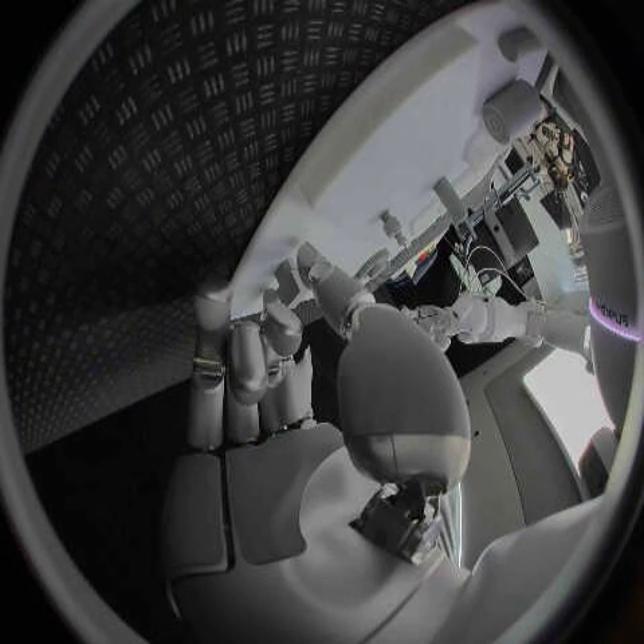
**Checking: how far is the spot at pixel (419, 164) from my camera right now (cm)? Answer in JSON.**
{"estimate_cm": 8.9}

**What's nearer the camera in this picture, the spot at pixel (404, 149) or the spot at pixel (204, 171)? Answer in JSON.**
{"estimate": "spot at pixel (204, 171)"}

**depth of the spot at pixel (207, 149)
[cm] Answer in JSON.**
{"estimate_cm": 4.5}

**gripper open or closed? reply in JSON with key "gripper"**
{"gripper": "open"}

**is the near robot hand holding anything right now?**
No, it doesn't appear to be holding anything.

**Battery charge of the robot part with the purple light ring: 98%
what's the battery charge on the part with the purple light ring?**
Its battery charge is 98%.

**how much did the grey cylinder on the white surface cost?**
Can't tell, the photo doesn't show what the cylinder cost.

